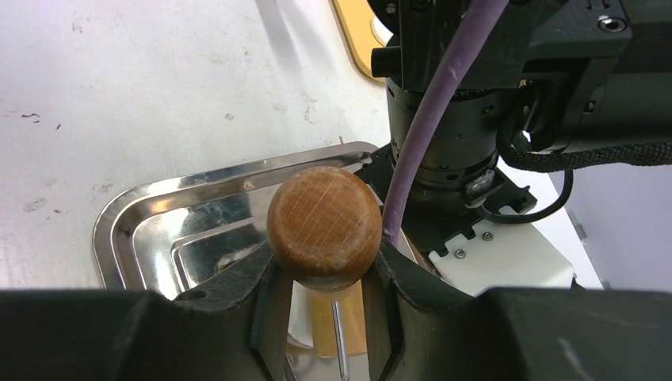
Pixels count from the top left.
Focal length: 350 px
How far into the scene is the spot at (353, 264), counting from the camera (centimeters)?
8.9 cm.
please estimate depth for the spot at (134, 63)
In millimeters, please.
271 mm.
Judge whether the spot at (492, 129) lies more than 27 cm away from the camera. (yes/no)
No.
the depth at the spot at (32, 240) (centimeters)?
19.9 cm.
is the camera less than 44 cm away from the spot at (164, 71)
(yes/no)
Yes.
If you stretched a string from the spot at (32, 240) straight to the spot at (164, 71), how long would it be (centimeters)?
15.5 cm.
